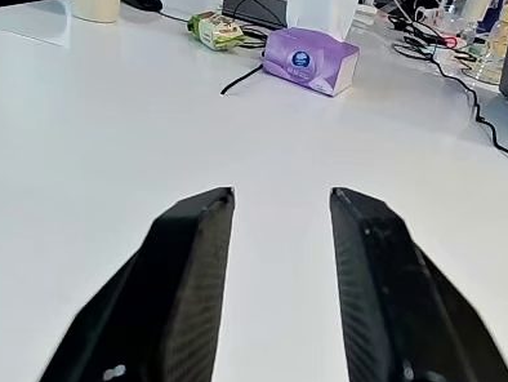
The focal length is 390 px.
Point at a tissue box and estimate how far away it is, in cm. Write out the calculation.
Location: (307, 57)
Edges: (267, 42), (353, 74)
Size in pixels = √((353 − 267)² + (74 − 42)²) = 92 px
Physical size ≈ 13.9 cm
Depth = focal length × physical size / size in pixels = 390 × 13.9 / 92 = 58.9 cm
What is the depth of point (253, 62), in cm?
64.5
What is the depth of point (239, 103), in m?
0.492
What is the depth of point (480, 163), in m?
0.498
